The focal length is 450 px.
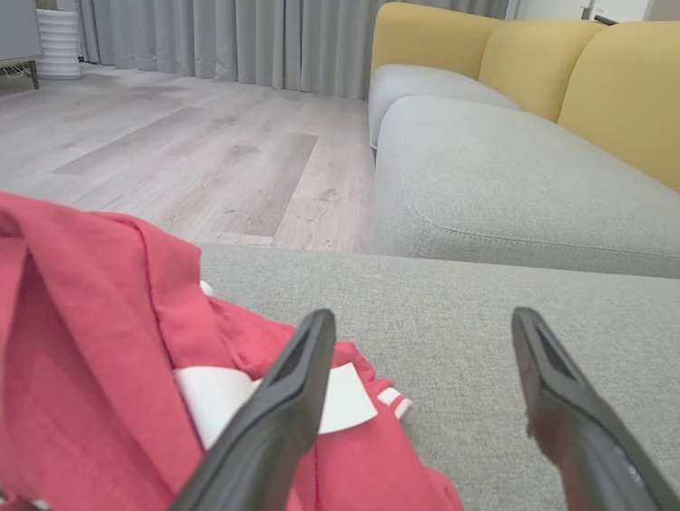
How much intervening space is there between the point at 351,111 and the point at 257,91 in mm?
699

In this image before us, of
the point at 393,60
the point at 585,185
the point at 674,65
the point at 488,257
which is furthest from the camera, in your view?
the point at 393,60

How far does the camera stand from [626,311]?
0.289 m

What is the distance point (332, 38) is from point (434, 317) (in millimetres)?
3471

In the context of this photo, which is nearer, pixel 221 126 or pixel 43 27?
pixel 221 126

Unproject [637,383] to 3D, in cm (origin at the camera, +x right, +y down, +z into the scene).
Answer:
(16.2, 7.0, 21.4)

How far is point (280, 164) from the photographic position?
1.824 m

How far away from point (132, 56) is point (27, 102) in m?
1.373

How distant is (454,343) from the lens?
245mm

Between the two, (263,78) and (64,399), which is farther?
(263,78)

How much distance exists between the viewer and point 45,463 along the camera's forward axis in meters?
0.110

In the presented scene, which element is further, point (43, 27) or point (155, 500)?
point (43, 27)

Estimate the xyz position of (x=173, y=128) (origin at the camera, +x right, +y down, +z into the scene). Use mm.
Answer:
(-710, -549, 2126)

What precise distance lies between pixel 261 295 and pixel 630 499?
254 mm

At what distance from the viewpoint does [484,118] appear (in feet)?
3.657

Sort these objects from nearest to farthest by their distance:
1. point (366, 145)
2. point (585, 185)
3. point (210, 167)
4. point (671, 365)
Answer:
point (671, 365), point (585, 185), point (210, 167), point (366, 145)

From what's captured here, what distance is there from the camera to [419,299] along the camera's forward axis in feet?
0.964

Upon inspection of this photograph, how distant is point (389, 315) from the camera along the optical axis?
0.271 metres

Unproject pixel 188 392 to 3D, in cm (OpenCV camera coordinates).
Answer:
(-4.3, 3.9, 13.3)

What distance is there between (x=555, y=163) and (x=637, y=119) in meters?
0.475

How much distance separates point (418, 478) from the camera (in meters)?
0.129

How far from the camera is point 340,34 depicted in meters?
3.332

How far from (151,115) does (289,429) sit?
249.8 centimetres
